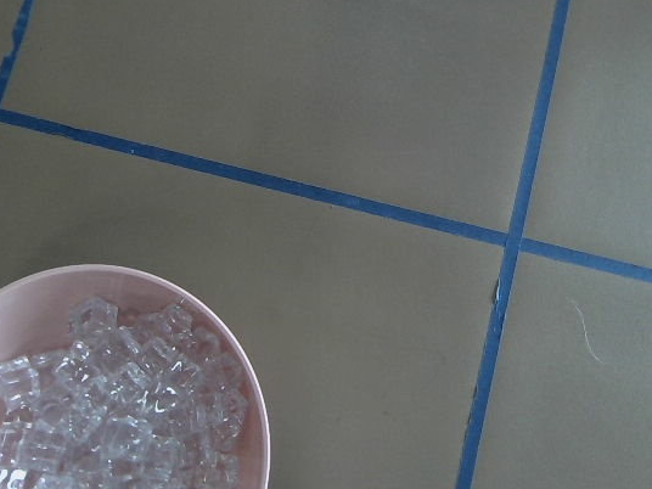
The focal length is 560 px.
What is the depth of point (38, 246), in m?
0.410
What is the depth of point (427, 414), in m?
0.392
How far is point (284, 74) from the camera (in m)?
0.428
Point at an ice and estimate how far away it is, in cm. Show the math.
Location: (18, 388)
Edges: (10, 361), (25, 407)
Size in pixels = √((25 - 10)² + (407 - 361)²) = 48 px
Actual size ≈ 3.0 cm
Distance = focal length · actual size / size in pixels = 560 · 3.0 / 48 = 35.0 cm
